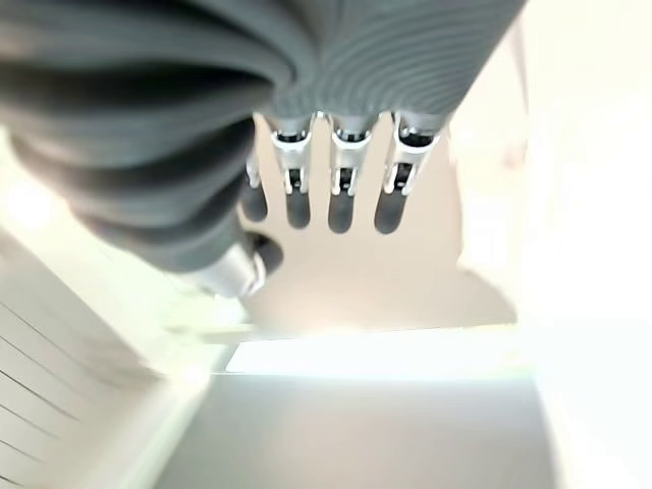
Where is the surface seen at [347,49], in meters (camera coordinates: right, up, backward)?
(0.007, 0.041, -0.063)

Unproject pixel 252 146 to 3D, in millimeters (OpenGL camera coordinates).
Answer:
(-13, 27, -75)

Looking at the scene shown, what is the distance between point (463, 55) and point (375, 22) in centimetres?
2.3

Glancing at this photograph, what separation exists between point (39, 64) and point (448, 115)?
0.311 ft

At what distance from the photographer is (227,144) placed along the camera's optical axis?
0.216 ft

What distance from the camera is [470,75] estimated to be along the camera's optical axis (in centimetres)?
7.9

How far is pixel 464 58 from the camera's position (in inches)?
2.79

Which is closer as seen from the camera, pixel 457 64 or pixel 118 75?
pixel 118 75

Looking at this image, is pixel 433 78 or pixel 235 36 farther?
pixel 433 78

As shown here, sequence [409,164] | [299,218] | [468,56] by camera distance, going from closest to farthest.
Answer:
[468,56]
[409,164]
[299,218]

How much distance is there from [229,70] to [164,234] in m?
0.041

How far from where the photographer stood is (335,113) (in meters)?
0.087

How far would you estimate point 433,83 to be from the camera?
7.7 centimetres

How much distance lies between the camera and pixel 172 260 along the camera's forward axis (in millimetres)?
95

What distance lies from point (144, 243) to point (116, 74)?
4.2cm

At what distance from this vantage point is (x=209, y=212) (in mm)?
78

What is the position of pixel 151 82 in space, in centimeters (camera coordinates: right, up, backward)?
(-2.4, 2.7, -4.8)

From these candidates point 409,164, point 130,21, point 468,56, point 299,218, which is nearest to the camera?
point 130,21

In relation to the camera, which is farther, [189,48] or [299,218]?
[299,218]

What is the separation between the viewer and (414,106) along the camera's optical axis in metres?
0.085

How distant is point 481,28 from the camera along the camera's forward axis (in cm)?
6.5
